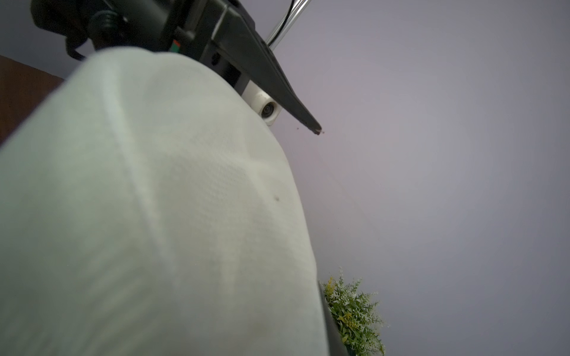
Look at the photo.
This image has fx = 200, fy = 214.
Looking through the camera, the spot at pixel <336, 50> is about 68.1 centimetres away.
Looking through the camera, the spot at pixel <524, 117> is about 42.0 centimetres away.
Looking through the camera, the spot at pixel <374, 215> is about 54.5 centimetres away.
